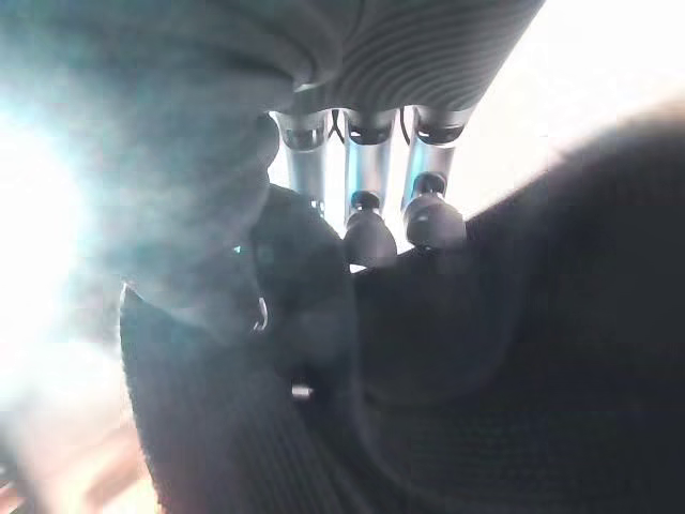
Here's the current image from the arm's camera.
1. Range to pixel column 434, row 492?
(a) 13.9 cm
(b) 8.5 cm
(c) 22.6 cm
(b)
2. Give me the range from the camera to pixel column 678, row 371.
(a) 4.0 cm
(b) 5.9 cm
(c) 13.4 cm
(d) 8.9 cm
(d)
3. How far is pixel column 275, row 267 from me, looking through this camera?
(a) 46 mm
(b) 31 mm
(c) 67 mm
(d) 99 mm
(d)
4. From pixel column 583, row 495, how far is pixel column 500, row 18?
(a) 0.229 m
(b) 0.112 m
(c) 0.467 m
(b)
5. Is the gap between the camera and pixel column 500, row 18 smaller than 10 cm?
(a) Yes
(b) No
(a)
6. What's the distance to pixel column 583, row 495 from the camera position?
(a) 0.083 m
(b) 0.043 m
(a)
